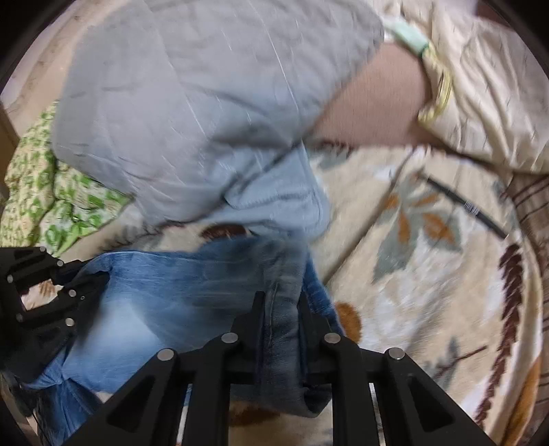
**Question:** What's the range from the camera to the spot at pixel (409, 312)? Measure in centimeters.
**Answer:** approx. 14.7 centimeters

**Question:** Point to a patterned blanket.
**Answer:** (428, 274)

